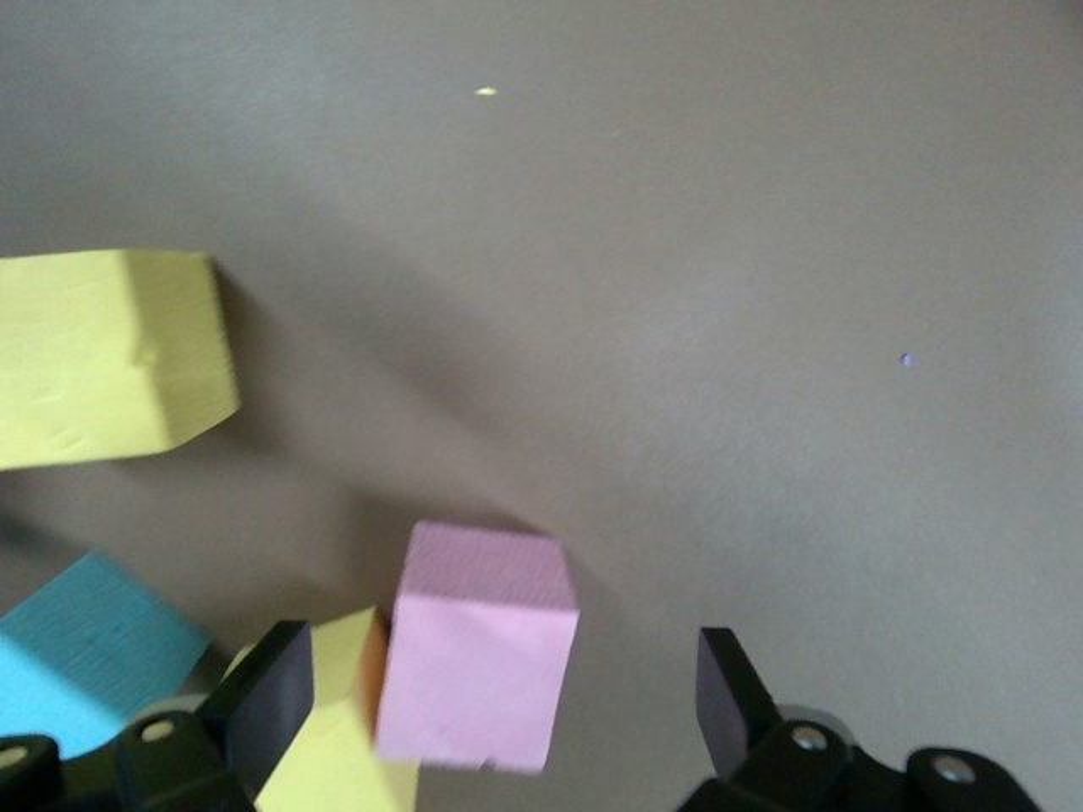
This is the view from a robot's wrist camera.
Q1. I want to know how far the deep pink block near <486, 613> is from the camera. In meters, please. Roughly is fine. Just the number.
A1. 0.21

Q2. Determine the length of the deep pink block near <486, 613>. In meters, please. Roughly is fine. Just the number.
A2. 0.08

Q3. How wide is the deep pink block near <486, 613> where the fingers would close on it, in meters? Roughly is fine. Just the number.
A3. 0.06

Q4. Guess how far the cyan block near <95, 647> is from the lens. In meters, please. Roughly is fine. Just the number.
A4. 0.22

